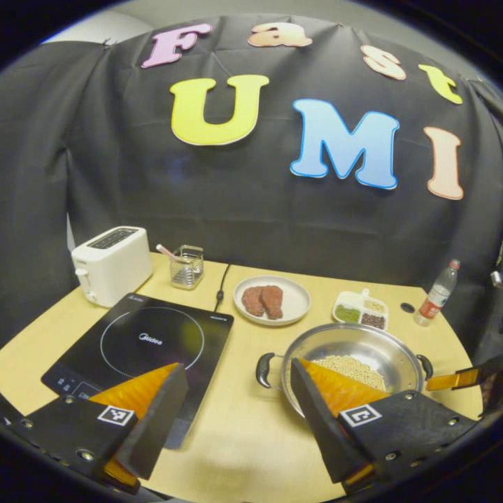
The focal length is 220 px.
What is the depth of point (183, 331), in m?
0.42
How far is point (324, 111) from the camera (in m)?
0.52
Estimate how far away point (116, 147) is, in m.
0.68
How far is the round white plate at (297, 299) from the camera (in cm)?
62.5
